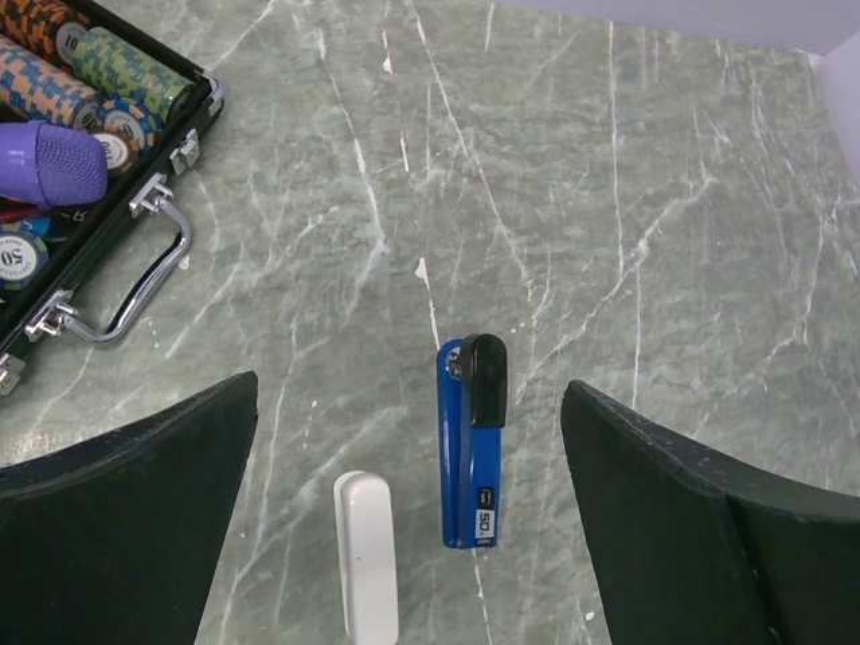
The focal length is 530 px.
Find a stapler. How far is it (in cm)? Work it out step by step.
Position in the image: (472, 441)
Endpoints: (472, 336), (472, 548)
Size in the image = 548 − 336 = 212 px
Real size ≈ 14.2 cm
Depth = focal length × real size ÷ size in the image = 530 × 14.2 ÷ 212 = 35.5 cm
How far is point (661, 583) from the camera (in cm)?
8.5
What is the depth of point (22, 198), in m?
0.299
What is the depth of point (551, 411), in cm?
43.1
